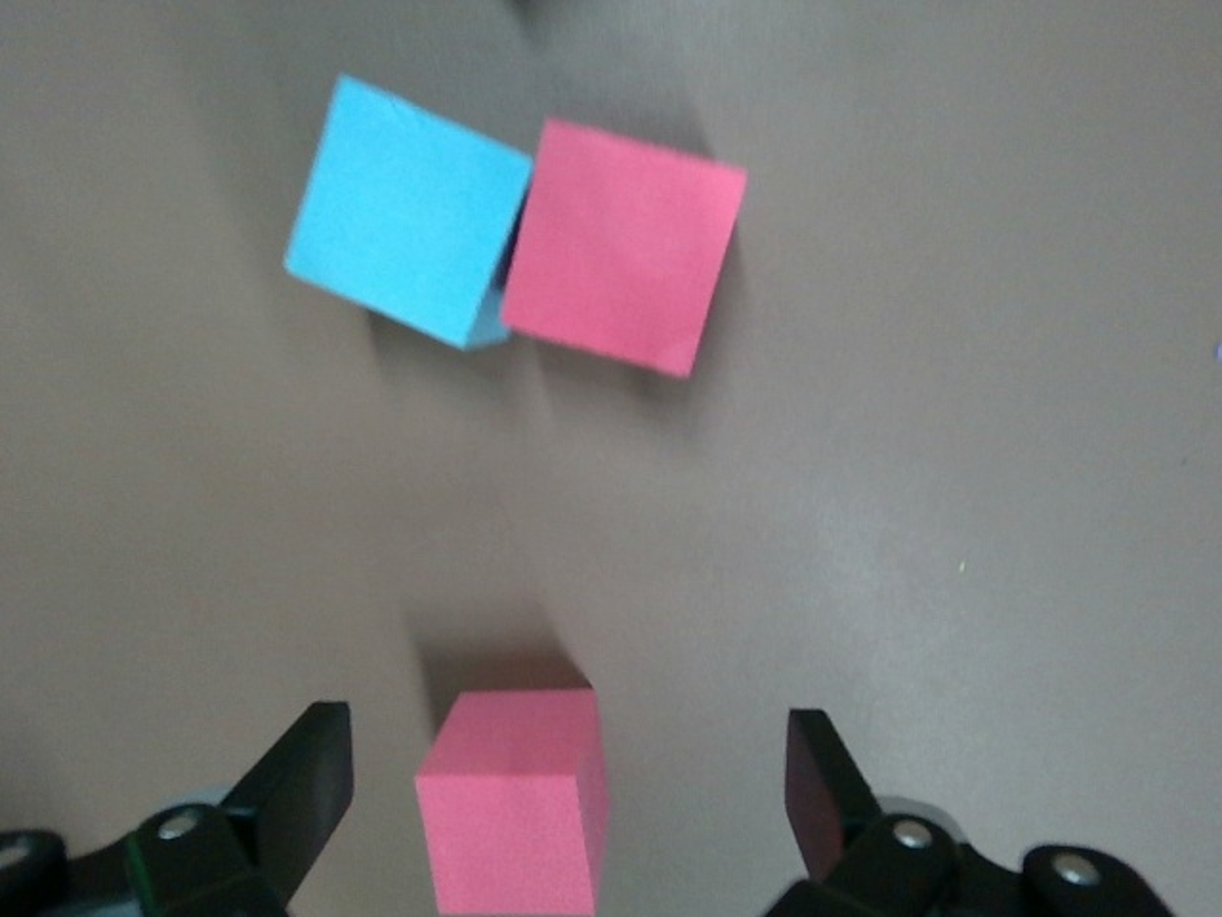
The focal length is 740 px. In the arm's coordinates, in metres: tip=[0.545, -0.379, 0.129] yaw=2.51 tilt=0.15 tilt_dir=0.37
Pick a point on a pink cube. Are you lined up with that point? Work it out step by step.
Pink cube: at (625, 218)
Going straight down, the gripper lands at: (619, 548)
Offset right in the picture: about 0.008 m
Offset up in the picture: about 0.120 m
Picture right, in the arm's axes = (cos(yaw), sin(yaw)) = (cos(2.51), sin(2.51)) = (-0.807, 0.590)
Picture up, in the arm's axes = (-sin(yaw), cos(yaw)) = (-0.590, -0.807)
Move = offset right * picture right + offset up * picture up = 0.008 * (-0.807, 0.590) + 0.120 * (-0.590, -0.807) = (-0.077, -0.092) m
Target = tip + move = (0.545, -0.379) + (-0.077, -0.092) = (0.468, -0.471) m
Distance to move = sqrt((-0.077)^2 + (-0.092)^2) = 0.120 m
Lined up (within 0.02 m)? 0.120 >= 0.02, so no
